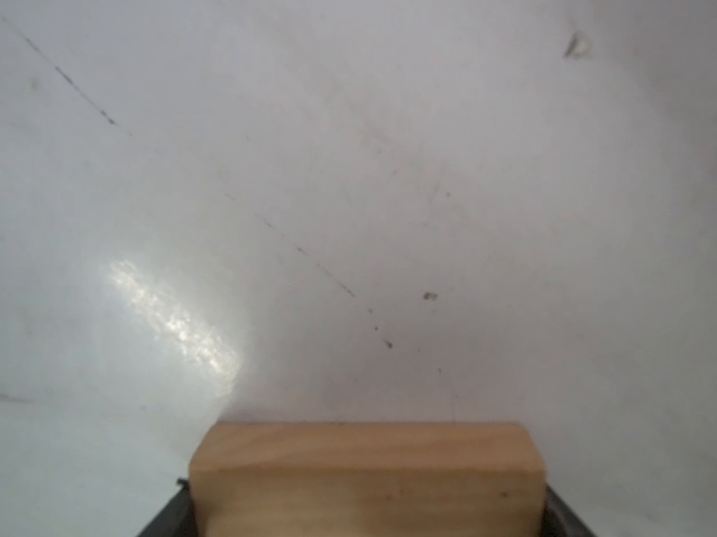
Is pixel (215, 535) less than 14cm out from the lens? Yes.
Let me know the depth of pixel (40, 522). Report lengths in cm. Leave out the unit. 10.5
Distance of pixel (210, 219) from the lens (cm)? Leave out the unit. 8.4
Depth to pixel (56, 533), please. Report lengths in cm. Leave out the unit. 10.6
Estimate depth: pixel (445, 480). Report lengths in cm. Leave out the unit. 7.8
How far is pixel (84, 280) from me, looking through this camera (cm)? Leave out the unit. 8.8
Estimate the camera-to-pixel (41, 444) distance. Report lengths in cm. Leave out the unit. 9.9
